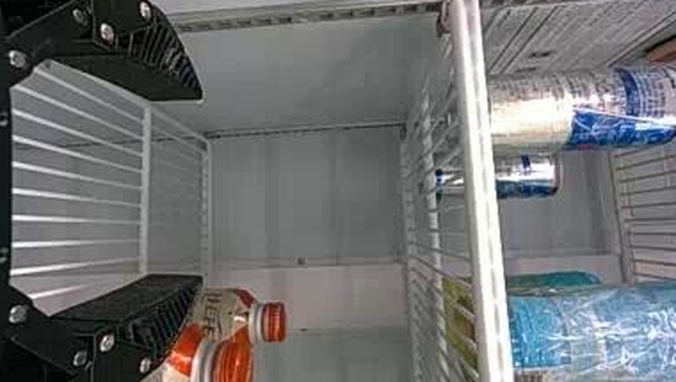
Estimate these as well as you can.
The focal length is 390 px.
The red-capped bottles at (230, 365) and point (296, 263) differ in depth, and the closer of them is the red-capped bottles at (230, 365).
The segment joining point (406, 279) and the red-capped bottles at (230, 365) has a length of 309 millimeters.
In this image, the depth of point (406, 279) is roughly 523 millimeters.
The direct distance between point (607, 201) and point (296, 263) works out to 440 millimeters.
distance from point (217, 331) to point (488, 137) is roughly 302 millimeters
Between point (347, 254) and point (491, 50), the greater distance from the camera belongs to point (347, 254).
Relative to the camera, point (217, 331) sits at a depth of 367 millimeters.
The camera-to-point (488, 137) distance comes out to 196 millimeters.
